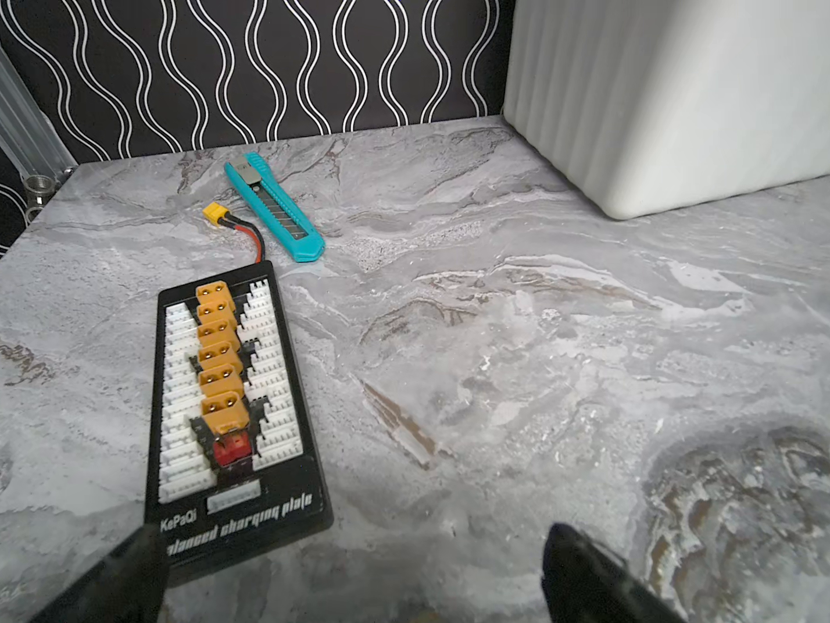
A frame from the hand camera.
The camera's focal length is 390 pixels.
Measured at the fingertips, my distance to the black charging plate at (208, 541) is 3 inches.
